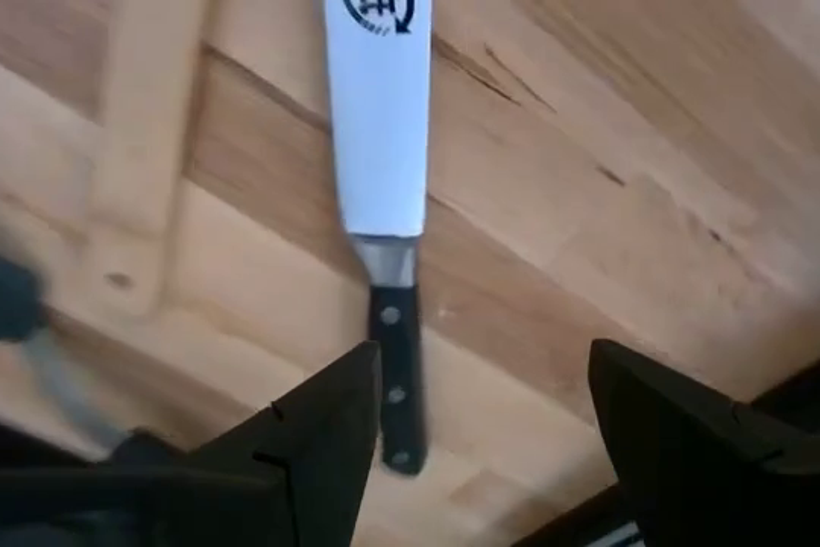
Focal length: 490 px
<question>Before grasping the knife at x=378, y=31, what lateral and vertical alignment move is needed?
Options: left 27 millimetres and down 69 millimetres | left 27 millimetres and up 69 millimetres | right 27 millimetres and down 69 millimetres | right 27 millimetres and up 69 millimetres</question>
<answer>left 27 millimetres and up 69 millimetres</answer>
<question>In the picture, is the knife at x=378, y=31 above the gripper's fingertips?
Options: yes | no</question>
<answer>yes</answer>
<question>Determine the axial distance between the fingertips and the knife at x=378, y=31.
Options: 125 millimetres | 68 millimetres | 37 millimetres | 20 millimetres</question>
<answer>37 millimetres</answer>
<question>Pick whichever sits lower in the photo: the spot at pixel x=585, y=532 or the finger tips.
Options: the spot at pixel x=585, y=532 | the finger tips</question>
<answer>the spot at pixel x=585, y=532</answer>
